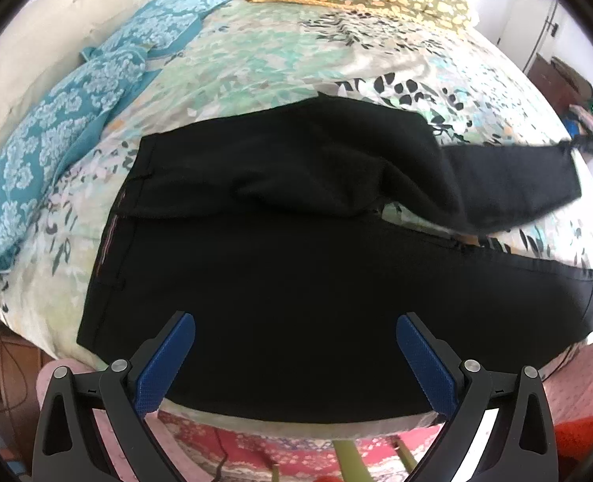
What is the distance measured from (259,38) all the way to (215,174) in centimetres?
52.8

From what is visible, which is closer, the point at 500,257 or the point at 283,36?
the point at 500,257

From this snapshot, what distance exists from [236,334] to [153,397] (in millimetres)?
160

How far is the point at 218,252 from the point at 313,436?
22.3 cm

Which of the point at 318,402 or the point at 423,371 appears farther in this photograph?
the point at 318,402

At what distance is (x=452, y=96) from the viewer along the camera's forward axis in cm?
38.7

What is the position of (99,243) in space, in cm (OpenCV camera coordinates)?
(-29.5, 0.3, 27.7)

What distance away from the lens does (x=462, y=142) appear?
33.7 cm

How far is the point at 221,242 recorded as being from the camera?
25.4 centimetres

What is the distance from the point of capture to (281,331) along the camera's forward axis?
21.7 cm

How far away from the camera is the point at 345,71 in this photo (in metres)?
0.412

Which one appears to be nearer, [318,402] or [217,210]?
[318,402]

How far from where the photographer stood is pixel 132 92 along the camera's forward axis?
16.60 inches

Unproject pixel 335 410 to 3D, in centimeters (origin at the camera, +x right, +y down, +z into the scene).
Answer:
(3.8, 16.0, 18.9)

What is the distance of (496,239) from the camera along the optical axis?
25.4cm

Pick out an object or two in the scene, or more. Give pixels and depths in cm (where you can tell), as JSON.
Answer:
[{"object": "teal pillows", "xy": [57, 140]}, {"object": "bed", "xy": [282, 60], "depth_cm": 43.6}]

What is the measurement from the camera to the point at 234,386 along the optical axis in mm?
197

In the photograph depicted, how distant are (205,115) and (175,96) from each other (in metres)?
0.130
